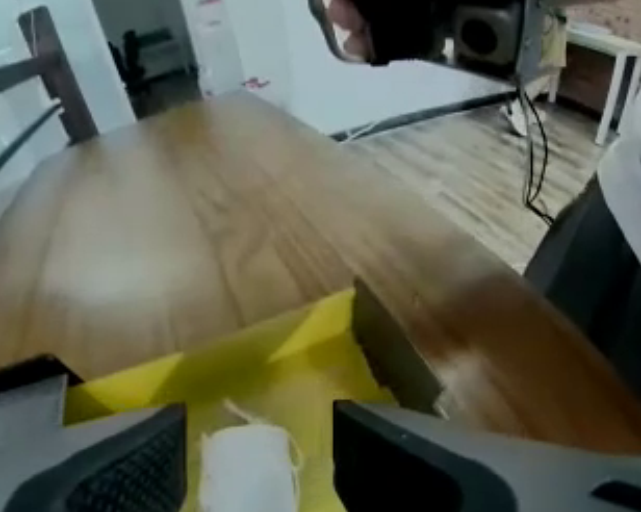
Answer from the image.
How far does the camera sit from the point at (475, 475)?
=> 4.8 cm
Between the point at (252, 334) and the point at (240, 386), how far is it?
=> 4.0 cm
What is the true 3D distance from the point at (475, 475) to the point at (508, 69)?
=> 16.2 cm
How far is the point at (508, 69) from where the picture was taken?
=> 13.1 cm
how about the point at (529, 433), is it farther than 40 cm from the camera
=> no
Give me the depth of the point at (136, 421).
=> 6.4 cm
